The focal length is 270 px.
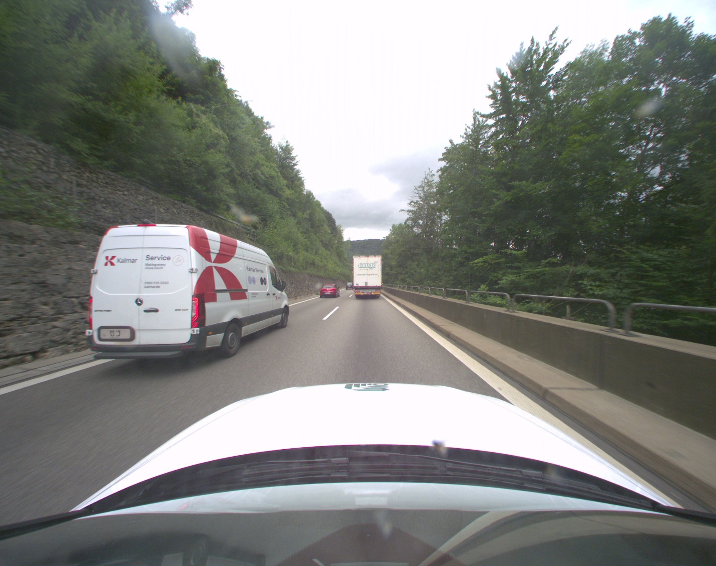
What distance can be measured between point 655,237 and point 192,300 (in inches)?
673

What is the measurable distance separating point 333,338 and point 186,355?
375 cm

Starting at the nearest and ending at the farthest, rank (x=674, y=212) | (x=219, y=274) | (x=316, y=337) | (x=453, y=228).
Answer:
1. (x=219, y=274)
2. (x=316, y=337)
3. (x=674, y=212)
4. (x=453, y=228)

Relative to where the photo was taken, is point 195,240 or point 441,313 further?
point 441,313

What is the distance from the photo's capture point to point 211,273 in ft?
16.3

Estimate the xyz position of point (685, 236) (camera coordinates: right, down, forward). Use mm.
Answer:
(11807, -1604, 9809)

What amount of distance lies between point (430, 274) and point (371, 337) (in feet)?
94.3

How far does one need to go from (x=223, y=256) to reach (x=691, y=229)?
14.8m

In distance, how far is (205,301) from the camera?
15.4ft

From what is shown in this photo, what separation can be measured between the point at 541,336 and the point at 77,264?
6.82 meters

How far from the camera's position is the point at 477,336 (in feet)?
21.5

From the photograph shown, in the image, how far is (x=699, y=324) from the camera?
8.55 metres

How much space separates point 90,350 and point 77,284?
2.73 feet

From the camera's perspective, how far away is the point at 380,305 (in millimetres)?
17296

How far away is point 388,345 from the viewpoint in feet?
20.9

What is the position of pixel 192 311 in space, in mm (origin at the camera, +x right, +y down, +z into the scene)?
(-2750, 478, 4333)

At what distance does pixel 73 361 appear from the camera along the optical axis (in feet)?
11.0

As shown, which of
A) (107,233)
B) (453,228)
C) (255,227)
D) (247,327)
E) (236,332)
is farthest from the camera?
(453,228)

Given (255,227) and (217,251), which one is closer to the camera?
(217,251)

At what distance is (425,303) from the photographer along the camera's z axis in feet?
44.4

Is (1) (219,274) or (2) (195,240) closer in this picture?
(2) (195,240)

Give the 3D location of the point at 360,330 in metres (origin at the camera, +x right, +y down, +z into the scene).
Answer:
(-0.08, 1.52, 8.49)

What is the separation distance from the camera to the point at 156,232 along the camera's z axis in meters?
3.77
